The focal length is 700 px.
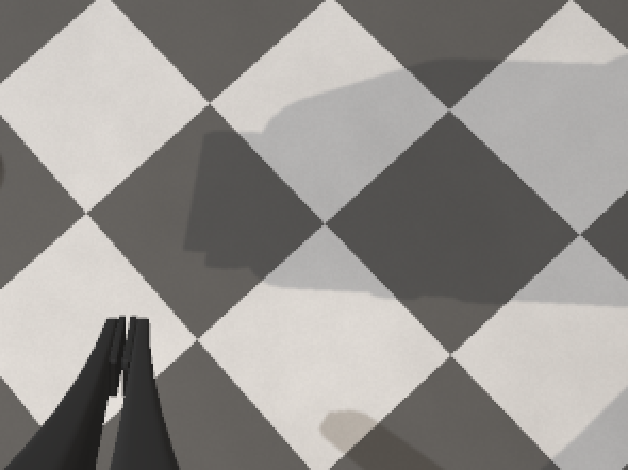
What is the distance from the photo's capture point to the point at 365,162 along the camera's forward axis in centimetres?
19.5

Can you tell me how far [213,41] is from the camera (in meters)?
0.196

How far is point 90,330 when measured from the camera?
18.3 cm

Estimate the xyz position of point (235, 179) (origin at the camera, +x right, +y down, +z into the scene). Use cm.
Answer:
(-2.2, -1.5, 19.1)

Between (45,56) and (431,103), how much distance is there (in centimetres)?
10.9

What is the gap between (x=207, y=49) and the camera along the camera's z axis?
19.5cm

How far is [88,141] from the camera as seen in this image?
189mm

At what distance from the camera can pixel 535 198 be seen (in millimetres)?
198

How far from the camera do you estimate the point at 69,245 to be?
0.606 ft

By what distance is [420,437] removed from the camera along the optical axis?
0.616 ft

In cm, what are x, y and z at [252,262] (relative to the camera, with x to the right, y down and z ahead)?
(-1.7, 0.7, 18.9)

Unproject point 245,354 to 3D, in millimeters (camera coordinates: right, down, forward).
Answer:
(-18, 31, 186)

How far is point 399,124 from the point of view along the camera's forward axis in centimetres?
19.7
